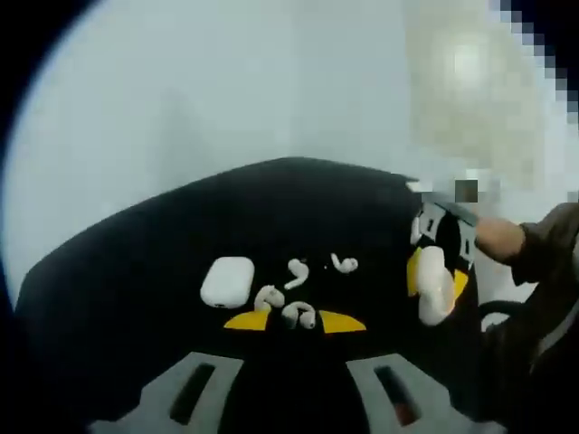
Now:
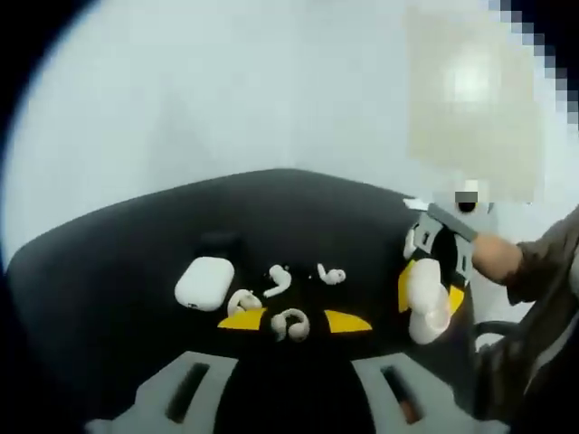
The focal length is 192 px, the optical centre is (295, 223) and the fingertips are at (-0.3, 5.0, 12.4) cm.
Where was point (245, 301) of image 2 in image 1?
[269, 296]
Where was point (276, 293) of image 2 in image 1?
[295, 285]
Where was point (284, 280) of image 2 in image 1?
[302, 272]
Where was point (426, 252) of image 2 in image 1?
[431, 239]
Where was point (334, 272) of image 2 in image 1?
[347, 261]
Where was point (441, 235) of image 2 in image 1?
[444, 221]
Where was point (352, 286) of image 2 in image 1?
[364, 273]
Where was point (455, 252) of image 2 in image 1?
[458, 237]
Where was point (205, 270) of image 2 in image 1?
[227, 269]
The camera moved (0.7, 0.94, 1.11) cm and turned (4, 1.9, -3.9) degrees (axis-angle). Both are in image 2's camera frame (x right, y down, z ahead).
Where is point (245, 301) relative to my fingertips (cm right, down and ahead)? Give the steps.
Match in image 1: (269, 296)
Lens distortion: too large to triangulate
Estimated depth ≈ 13.0 cm
Right of the camera ≈ -3.7 cm
Down from the camera ≈ 5.7 cm
From the fingertips = (right, down, depth) − fingertips = (-3.7, 5.7, 13.0) − (-0.3, 5.0, 12.4) = (-3.4, 0.7, 0.6) cm
Between the fingers? maybe
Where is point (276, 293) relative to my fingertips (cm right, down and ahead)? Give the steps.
Match in image 1: (295, 285)
Lens distortion: small
Without the rotation = (295, 285) rotated by (-4, -1.9, 3.9) degrees = (284, 300)
Parallax in x = 284 − 276 = 8 px, too small to triangulate
Estimated depth ≈ 15.8 cm
Right of the camera ≈ -1.6 cm
Down from the camera ≈ 6.0 cm
From the fingertips = (right, down, depth) − fingertips = (-1.6, 6.0, 15.8) − (-0.3, 5.0, 12.4) = (-1.3, 1.0, 3.4) cm
Between the fingers? no
